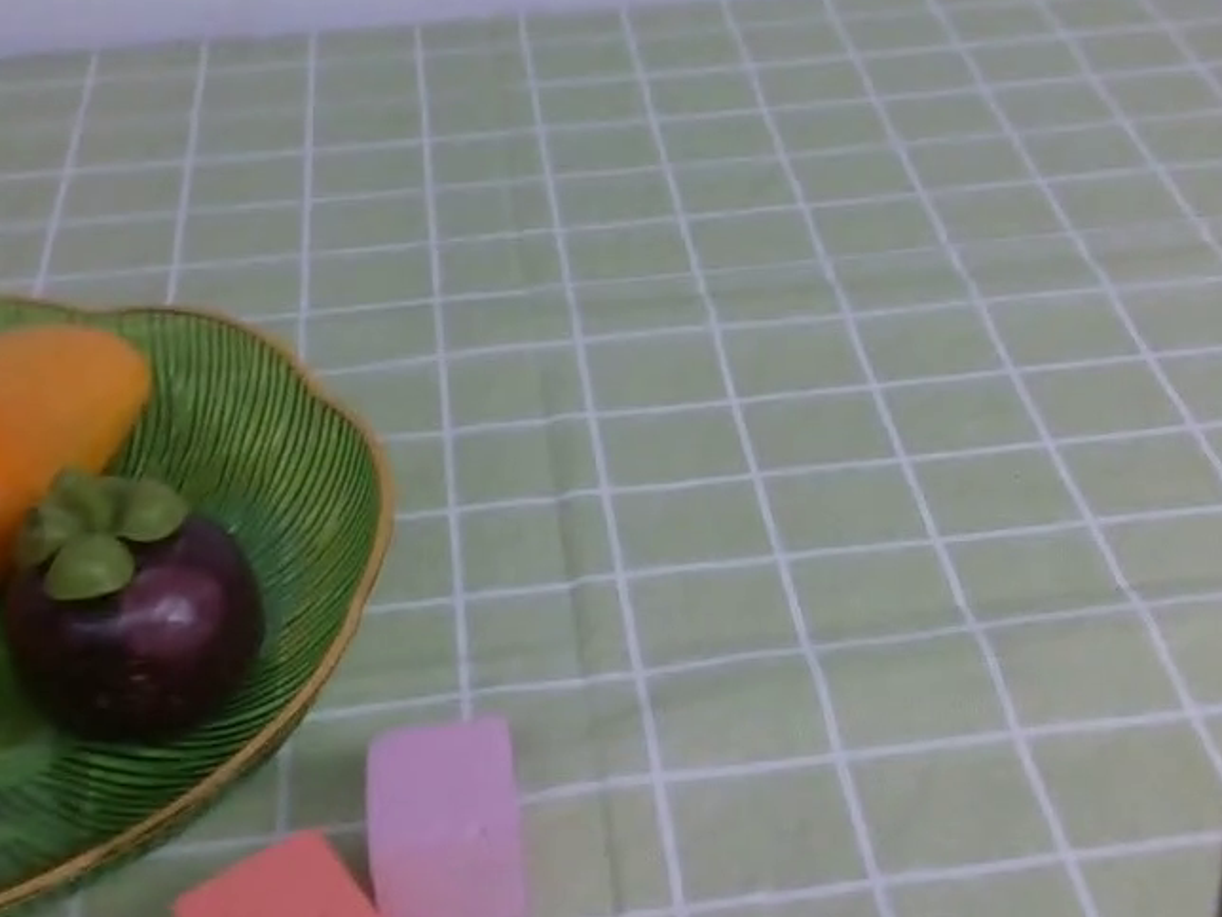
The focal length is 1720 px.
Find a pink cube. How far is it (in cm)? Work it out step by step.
Location: (446, 826)
Edges: (366, 840), (521, 820)
Size in pixels = √((521 − 366)² + (840 − 820)²) = 156 px
Physical size ≈ 3.5 cm
Distance = focal length × physical size ÷ size in pixels = 1720 × 3.5 ÷ 156 = 38.6 cm
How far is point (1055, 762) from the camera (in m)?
0.453
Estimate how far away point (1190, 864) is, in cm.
42.5
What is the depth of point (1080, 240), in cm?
65.0
